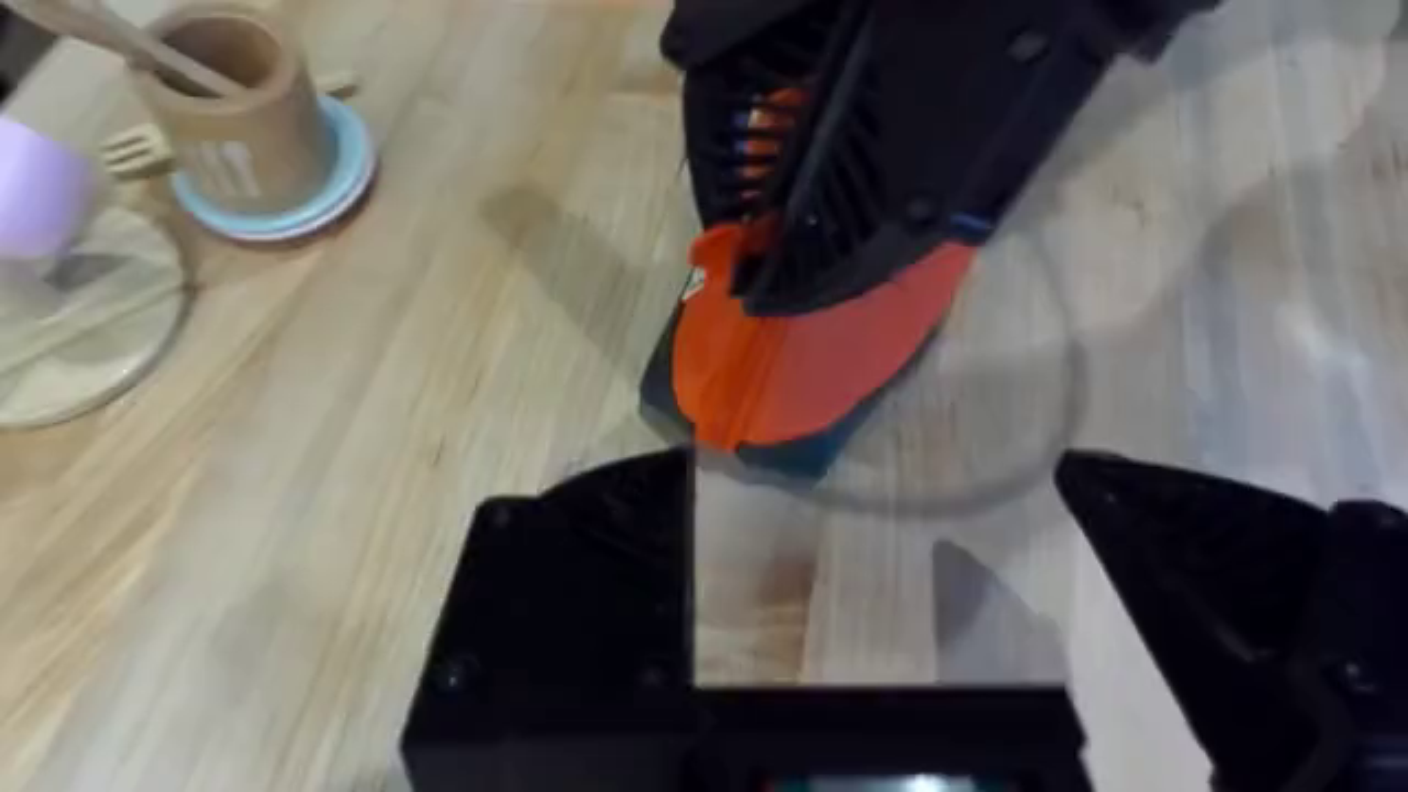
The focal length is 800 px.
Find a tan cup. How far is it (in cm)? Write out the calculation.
Position in the image: (251, 141)
Edges: (171, 141), (306, 73)
Size in pixels = √((306 - 171)² + (141 - 73)²) = 151 px
Real size ≈ 5.6 cm
Depth = focal length × real size / size in pixels = 800 × 5.6 / 151 = 29.7 cm
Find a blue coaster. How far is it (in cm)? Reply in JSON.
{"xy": [300, 221], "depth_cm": 33.1}
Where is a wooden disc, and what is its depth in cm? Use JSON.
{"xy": [80, 353], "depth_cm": 30.7}
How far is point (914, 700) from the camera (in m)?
0.10
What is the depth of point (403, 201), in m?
0.36
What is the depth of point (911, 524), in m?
0.30
